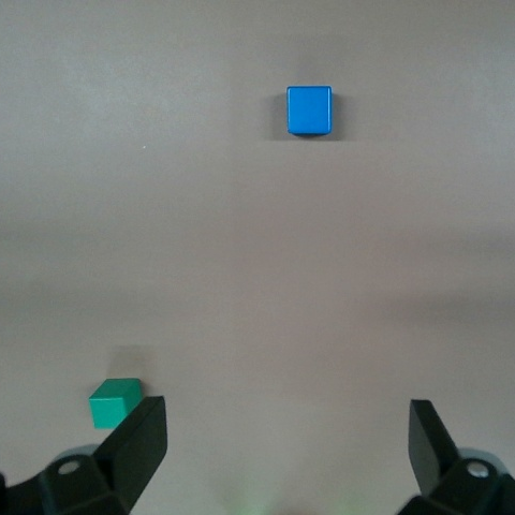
1. Can you estimate how wide the blue cube actually is? Use cm. Just the number.
5.1
2. How far away does the blue cube sit from the point where this was shot? Use cm. Just the number.
45.9
